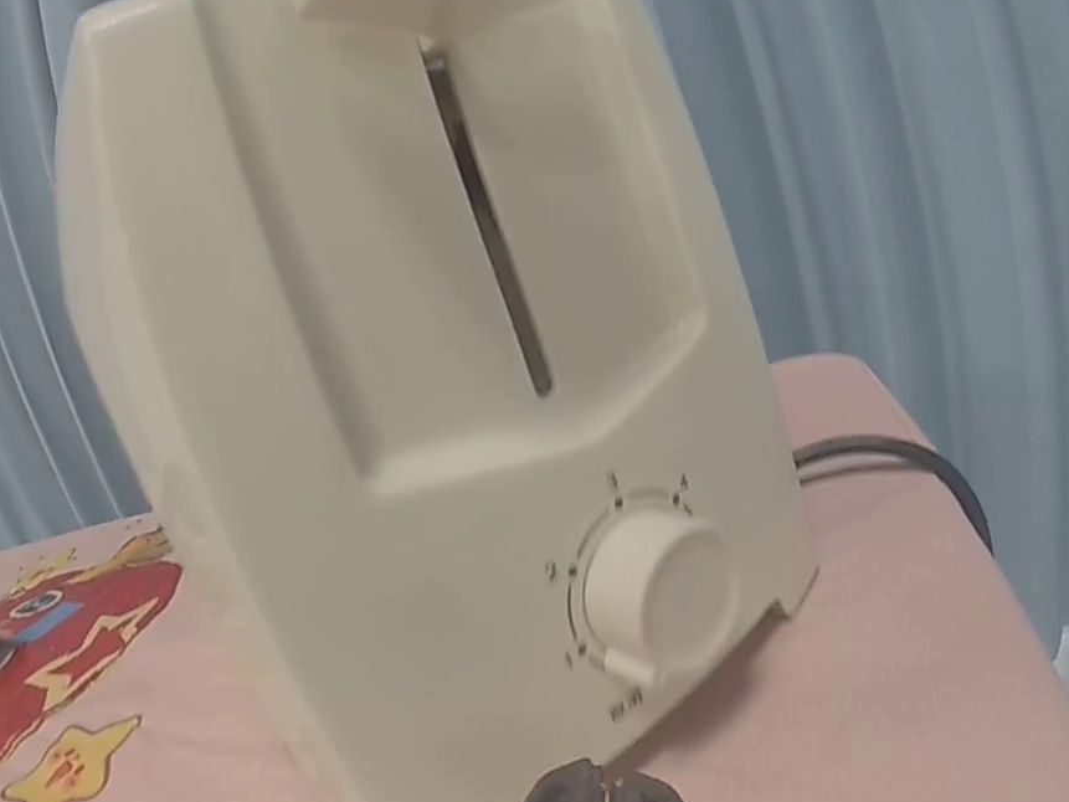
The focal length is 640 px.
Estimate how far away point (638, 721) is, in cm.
11.9
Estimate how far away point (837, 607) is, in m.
0.153
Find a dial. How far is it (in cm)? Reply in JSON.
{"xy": [658, 585], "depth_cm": 10.4}
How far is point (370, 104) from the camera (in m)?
0.089
